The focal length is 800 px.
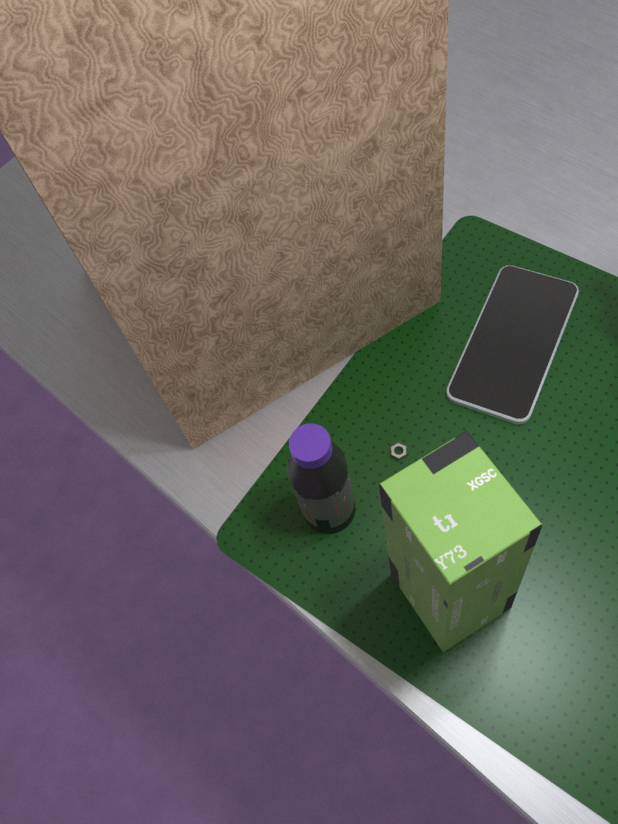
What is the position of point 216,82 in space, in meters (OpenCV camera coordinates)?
(-0.052, -0.184, 0.446)

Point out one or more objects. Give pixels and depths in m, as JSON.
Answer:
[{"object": "bottle", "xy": [320, 479], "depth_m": 0.585}, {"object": "phone", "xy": [512, 344], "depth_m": 0.728}]

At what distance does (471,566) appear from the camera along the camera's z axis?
45.3cm

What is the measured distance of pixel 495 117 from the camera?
2.869 feet

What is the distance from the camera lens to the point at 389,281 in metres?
0.696

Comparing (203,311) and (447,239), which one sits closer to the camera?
(203,311)

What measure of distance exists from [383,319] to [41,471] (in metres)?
1.038

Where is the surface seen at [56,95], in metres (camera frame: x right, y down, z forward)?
(-0.127, -0.159, 0.401)

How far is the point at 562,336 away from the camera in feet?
2.410

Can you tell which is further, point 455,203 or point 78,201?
point 455,203

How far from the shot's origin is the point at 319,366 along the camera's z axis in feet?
2.427

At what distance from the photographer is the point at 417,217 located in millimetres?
647

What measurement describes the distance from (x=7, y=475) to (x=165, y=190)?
122.7 centimetres

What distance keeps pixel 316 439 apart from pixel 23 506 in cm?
112.5

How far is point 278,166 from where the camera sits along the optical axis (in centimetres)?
52.1

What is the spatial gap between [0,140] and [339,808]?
1743mm

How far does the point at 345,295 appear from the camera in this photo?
67.5 centimetres

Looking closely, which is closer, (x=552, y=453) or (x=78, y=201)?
(x=78, y=201)
